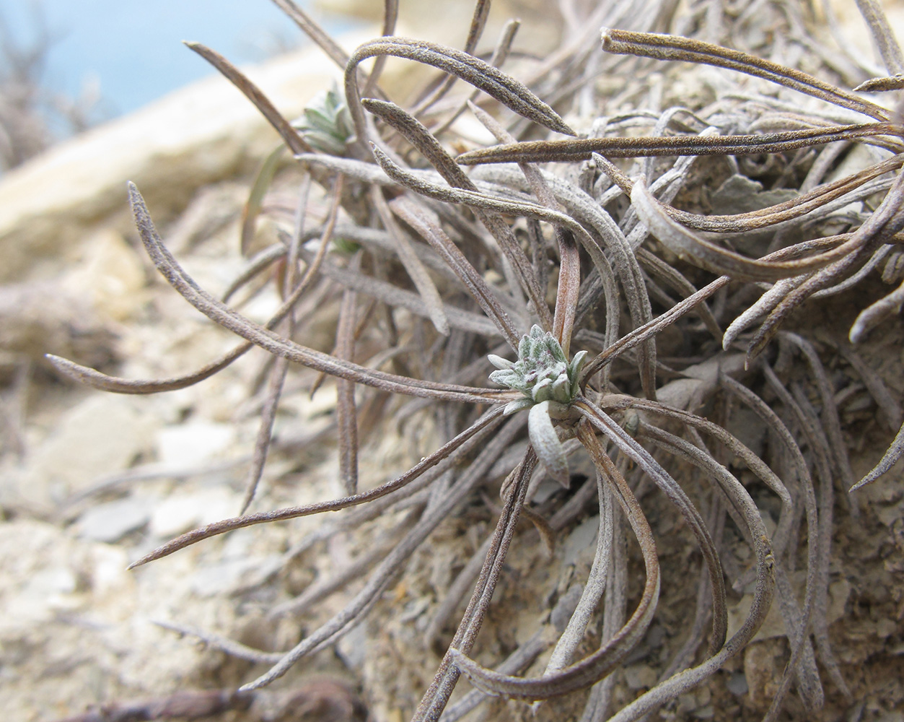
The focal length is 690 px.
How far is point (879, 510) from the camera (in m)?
0.116
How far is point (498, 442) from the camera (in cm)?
12.3
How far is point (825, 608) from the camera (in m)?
0.112
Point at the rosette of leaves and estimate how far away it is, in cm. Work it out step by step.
Pixel: (542, 392)
Edges: (532, 328), (557, 481)
Apparent size = √((557 − 532)² + (481 − 328)²) = 155 px
True size ≈ 2.0 cm
Depth = focal length × true size ÷ apparent size = 690 × 2.0 ÷ 155 = 8.9 cm
